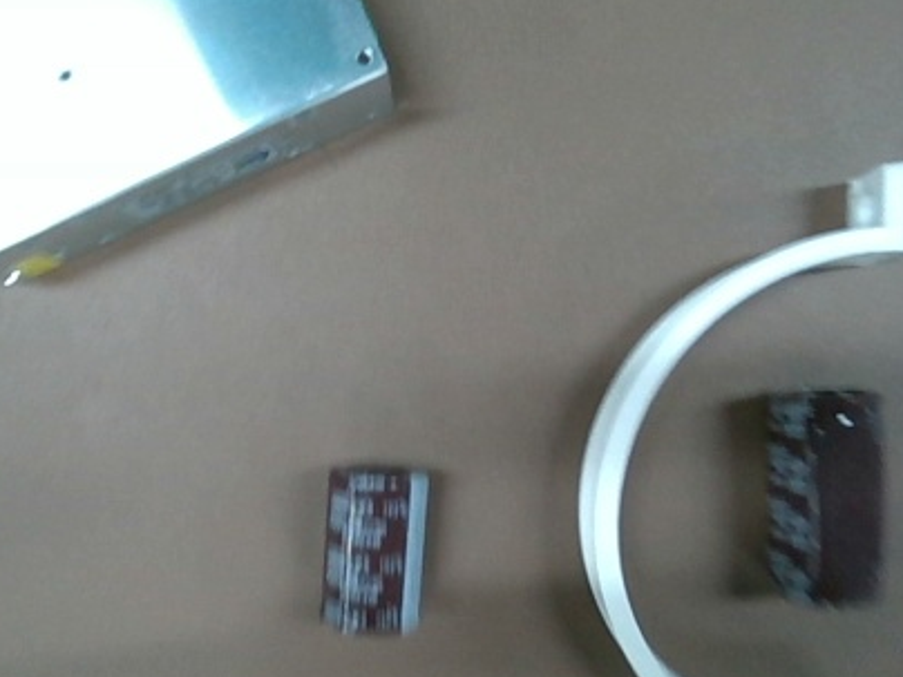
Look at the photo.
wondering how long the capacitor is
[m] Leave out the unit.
0.050

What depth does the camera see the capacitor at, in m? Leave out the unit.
0.251

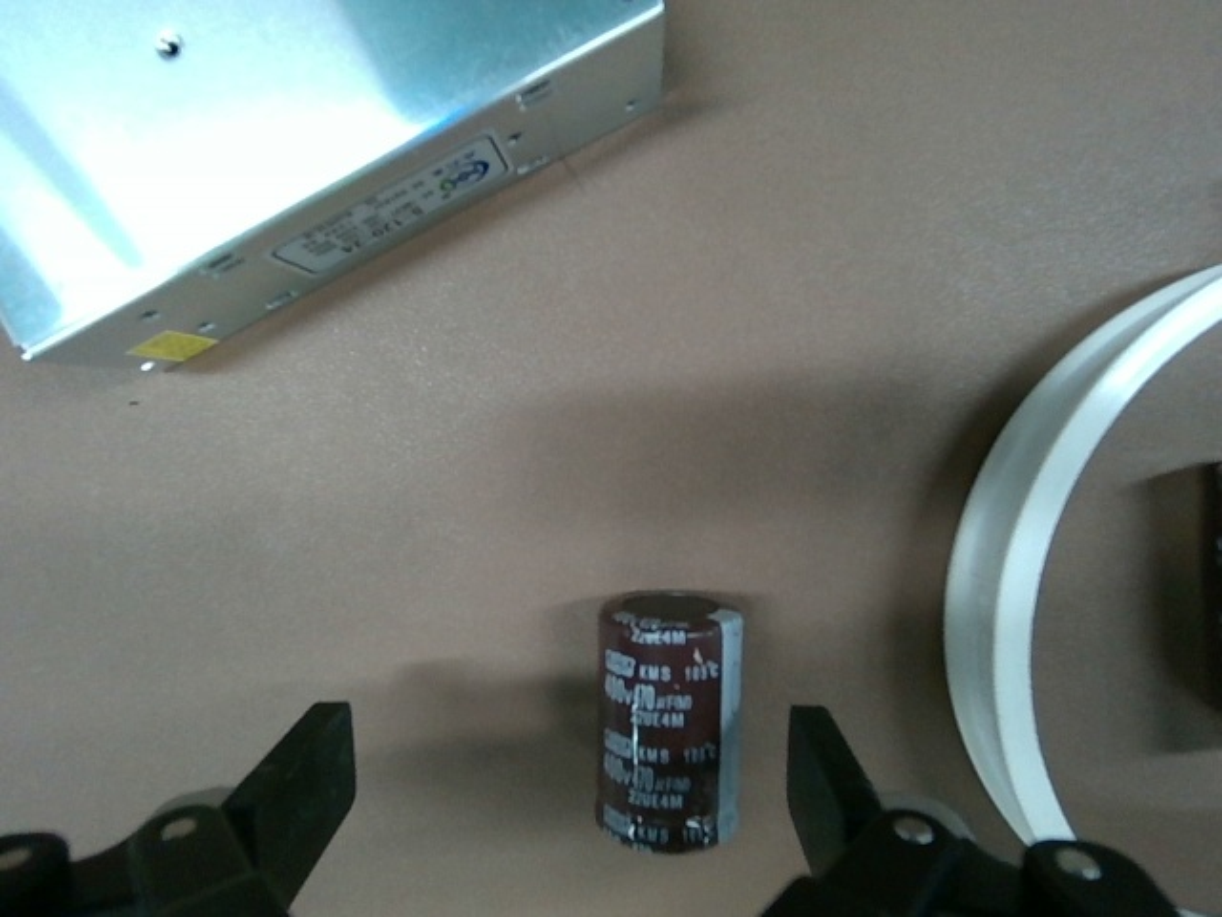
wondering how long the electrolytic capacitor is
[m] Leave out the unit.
0.052

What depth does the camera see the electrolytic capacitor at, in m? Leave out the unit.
0.146

